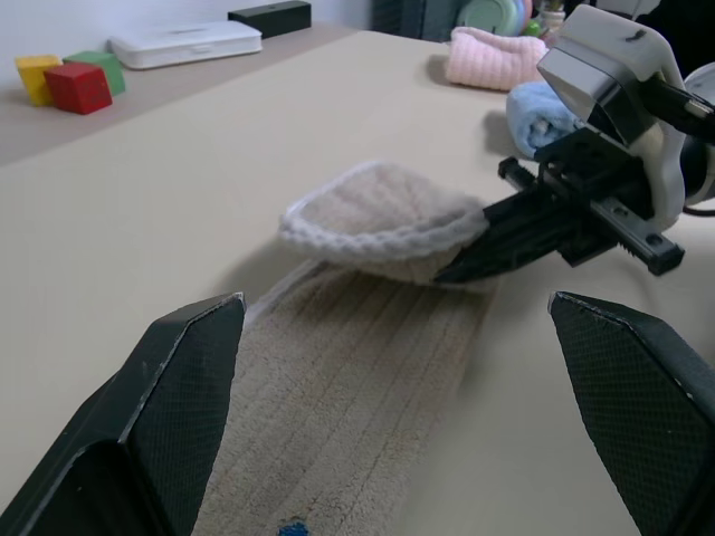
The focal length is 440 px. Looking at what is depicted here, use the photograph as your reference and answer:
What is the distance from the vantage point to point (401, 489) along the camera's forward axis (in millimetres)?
164

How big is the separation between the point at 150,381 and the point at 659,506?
0.08 m

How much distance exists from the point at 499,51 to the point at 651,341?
23.82 inches

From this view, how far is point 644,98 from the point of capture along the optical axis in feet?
0.56

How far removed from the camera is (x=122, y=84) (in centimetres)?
49.5

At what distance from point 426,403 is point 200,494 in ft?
0.44

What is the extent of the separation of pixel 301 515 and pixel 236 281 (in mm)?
135

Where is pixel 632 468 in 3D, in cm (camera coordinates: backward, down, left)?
(-7.2, 3.2, -4.5)

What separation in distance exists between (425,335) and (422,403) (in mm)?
40

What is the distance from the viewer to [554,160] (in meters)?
0.22

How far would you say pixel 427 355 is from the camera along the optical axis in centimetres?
21.5

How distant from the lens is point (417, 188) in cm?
26.5

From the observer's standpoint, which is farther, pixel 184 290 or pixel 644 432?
pixel 184 290

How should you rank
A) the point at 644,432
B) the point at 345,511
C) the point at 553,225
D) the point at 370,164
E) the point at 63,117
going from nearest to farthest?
1. the point at 644,432
2. the point at 345,511
3. the point at 553,225
4. the point at 370,164
5. the point at 63,117

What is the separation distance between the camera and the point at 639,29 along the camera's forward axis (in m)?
0.16

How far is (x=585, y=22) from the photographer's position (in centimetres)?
17.8

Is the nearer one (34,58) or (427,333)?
(427,333)

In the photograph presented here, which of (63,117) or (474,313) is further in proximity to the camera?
(63,117)

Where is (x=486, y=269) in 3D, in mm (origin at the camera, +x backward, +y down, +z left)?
(-220, -1, -63)

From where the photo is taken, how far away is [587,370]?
0.09 metres

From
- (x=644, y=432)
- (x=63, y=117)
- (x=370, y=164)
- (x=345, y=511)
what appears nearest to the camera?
(x=644, y=432)

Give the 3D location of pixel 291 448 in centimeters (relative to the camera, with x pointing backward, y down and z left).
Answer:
(-17.3, 7.0, 2.7)

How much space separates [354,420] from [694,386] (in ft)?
0.46
